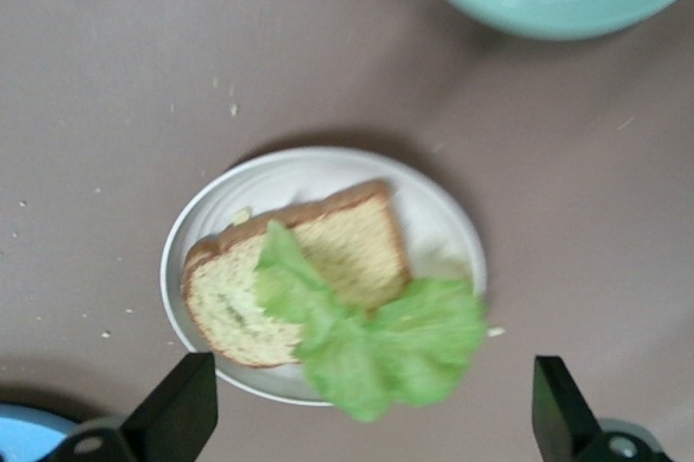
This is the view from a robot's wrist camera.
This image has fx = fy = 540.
How far should you strafe to line up with the plate seen at [192, 240]? Tell me briefly.
0.125 metres left.
Depth to the plate seen at [192, 240], please. Tell me briefly.
Maybe 0.329 metres.
